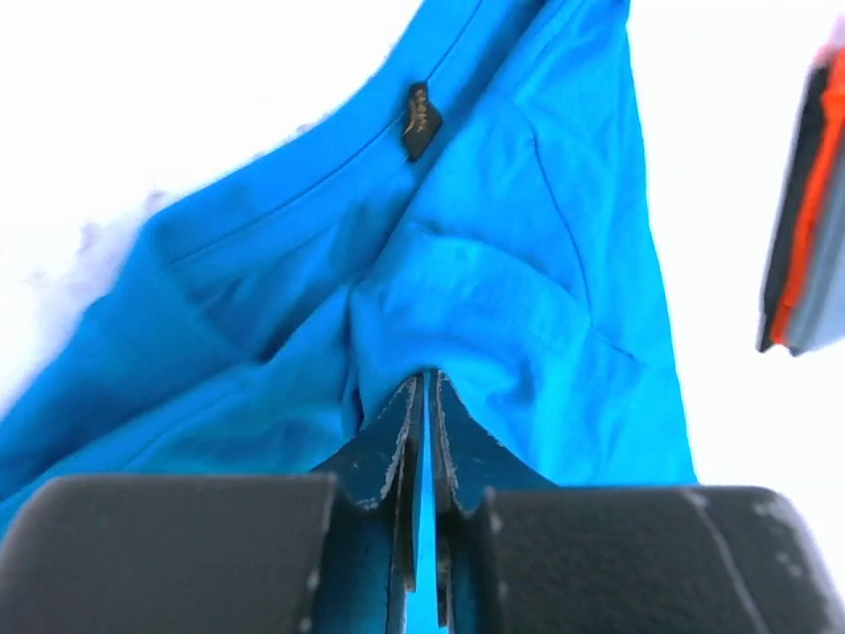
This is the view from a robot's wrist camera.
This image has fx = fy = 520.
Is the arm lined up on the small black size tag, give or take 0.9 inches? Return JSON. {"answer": false}
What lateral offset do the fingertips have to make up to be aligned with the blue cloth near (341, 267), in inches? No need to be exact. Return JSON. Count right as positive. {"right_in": -1}
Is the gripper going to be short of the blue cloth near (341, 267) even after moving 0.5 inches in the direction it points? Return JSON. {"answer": true}
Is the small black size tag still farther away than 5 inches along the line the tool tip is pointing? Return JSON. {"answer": false}
